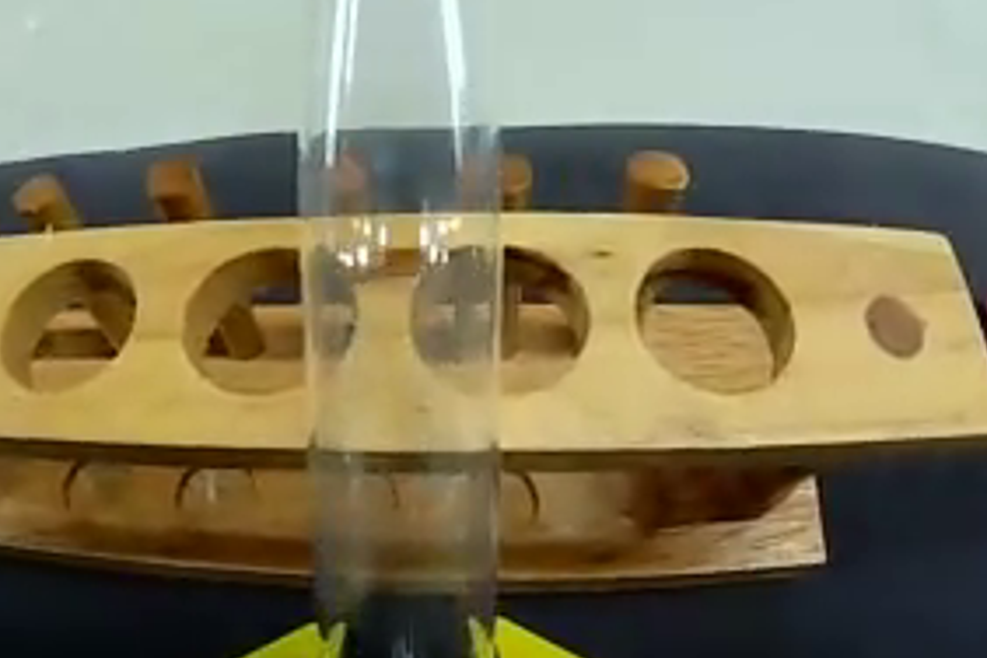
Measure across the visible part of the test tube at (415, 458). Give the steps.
Physical size ≈ 2.1 cm
Edges: (309, 458), (498, 458)
Size in the image = 498 − 309 = 189 px
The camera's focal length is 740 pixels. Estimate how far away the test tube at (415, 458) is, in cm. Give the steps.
Distance from the camera = focal length × physical size / size in the image = 740 × 2.1 / 189 = 8.2 cm
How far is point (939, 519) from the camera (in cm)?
15.5
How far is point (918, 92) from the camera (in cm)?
141.6
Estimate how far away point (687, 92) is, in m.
1.391
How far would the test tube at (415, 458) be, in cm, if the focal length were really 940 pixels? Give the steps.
Distance from the camera = focal length × physical size / size in the image = 940 × 2.1 / 189 = 10.4 cm
